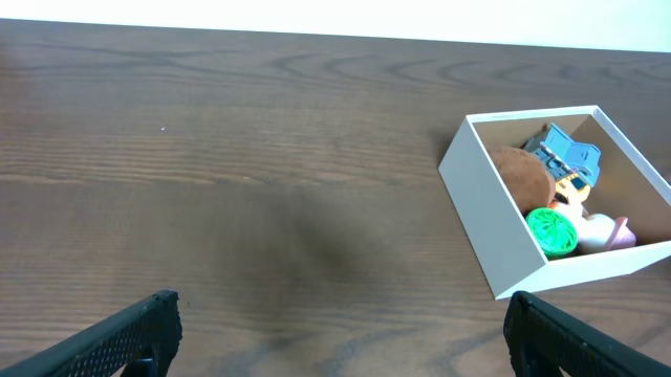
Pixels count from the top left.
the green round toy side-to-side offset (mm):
220 right
